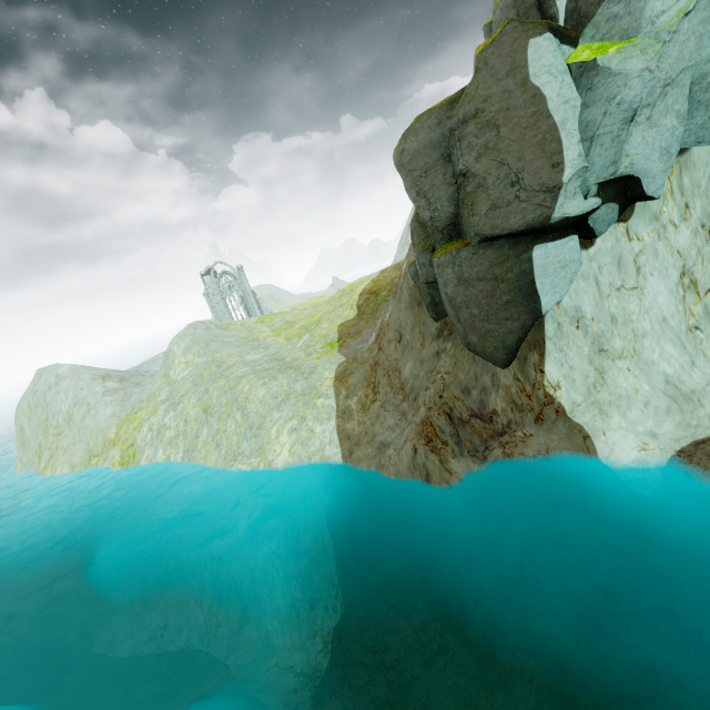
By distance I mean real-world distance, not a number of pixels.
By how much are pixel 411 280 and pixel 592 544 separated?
13.2m

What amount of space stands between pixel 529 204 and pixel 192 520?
74.2 ft

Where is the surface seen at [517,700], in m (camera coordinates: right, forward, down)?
(4.98, 10.88, 10.59)

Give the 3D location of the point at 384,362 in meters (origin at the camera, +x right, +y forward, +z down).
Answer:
(1.60, 19.27, 0.39)

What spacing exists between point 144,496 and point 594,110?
31055 mm

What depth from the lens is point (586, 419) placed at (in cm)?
1288

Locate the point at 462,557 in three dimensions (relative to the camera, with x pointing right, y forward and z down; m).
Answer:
(3.96, 13.12, 7.49)

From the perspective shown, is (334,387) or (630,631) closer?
(630,631)

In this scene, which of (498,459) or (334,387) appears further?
(334,387)

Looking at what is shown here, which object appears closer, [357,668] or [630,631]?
[630,631]

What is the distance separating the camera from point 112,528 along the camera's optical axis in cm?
2361

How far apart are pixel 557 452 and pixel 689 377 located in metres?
4.81

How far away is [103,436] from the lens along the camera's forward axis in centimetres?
3031

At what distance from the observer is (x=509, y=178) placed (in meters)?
12.1

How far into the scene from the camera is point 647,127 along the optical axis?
416 inches

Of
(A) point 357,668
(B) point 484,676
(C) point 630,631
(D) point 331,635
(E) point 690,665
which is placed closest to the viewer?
(E) point 690,665

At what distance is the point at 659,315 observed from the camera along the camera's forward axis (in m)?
12.2

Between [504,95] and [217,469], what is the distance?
2261cm

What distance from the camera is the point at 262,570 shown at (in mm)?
16281

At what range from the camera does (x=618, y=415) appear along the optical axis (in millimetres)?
12484

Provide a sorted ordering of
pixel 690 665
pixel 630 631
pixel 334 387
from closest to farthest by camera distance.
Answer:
pixel 690 665
pixel 630 631
pixel 334 387

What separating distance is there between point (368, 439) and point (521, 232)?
11054 mm

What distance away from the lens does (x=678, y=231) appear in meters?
11.7
